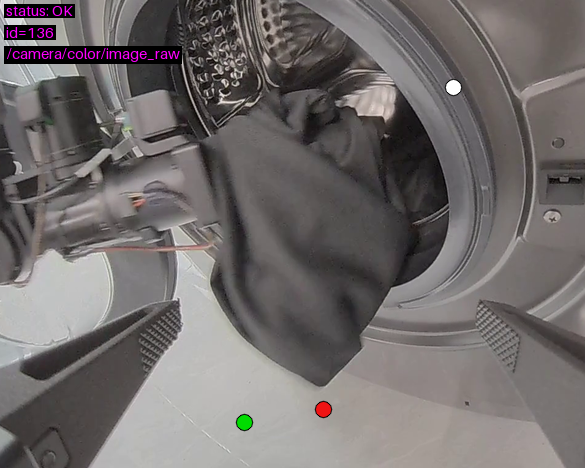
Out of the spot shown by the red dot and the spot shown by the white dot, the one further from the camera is the spot shown by the red dot.
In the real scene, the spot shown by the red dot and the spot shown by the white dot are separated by 58 centimeters, point to point.
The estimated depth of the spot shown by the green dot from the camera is 59 centimeters.
